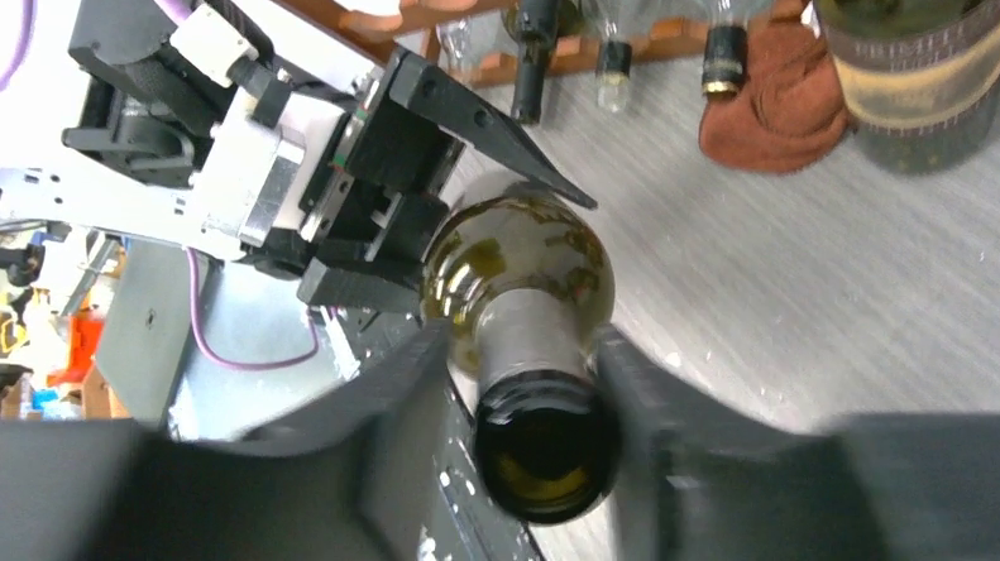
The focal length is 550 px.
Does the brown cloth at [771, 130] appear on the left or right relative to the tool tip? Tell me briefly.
Confirmed: right.
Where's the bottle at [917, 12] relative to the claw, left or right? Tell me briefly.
right
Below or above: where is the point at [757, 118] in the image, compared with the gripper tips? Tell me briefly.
In the image, the point at [757, 118] is above the gripper tips.
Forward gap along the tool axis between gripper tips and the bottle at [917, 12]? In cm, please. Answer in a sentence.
It's 12.5 cm.
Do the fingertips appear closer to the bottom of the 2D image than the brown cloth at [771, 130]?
Yes.
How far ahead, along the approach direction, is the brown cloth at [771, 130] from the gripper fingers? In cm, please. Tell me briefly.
About 23.8 cm along the axis.
